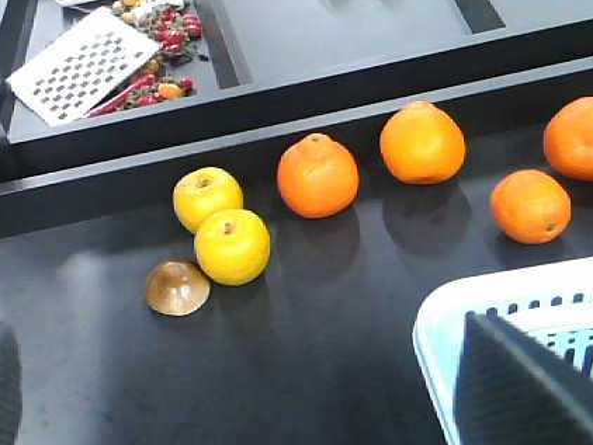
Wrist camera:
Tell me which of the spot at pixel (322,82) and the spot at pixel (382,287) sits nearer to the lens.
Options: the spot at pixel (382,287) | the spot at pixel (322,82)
the spot at pixel (382,287)
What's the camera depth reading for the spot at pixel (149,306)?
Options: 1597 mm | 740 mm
740 mm
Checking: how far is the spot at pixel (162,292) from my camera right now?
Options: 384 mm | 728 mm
728 mm
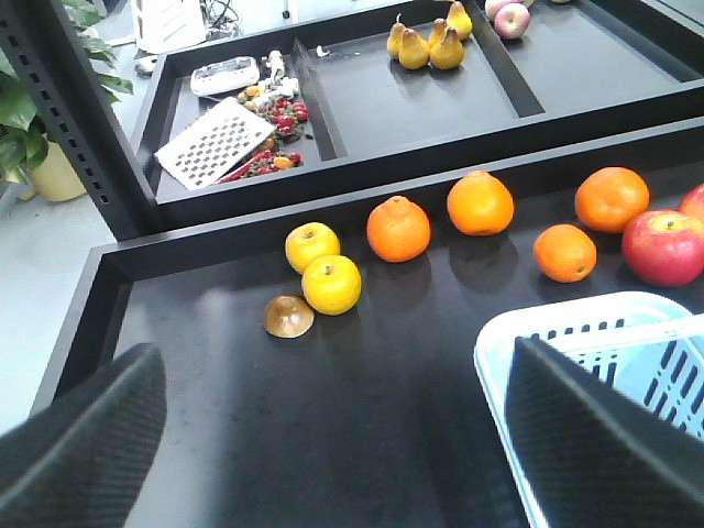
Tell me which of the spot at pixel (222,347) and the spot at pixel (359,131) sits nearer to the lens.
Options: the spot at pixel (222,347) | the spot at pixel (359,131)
the spot at pixel (222,347)
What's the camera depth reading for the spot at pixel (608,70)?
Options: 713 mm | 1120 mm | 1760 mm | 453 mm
1120 mm
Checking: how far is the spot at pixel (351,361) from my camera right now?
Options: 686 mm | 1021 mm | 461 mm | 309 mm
686 mm
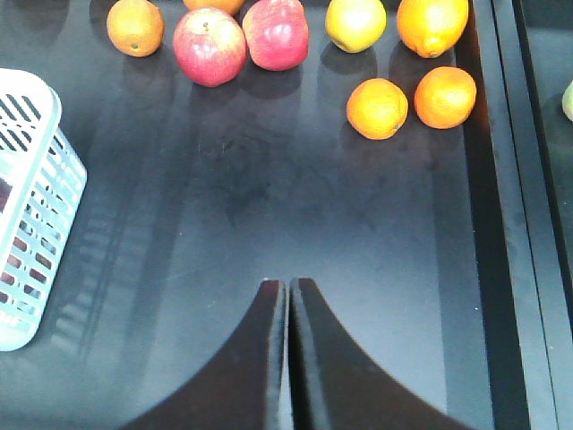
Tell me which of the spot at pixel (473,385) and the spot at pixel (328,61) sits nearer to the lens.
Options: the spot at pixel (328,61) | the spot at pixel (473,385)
the spot at pixel (473,385)
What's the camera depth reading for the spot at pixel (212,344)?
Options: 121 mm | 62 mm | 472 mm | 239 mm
472 mm
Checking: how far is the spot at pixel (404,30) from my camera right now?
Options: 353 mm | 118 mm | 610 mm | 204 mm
610 mm
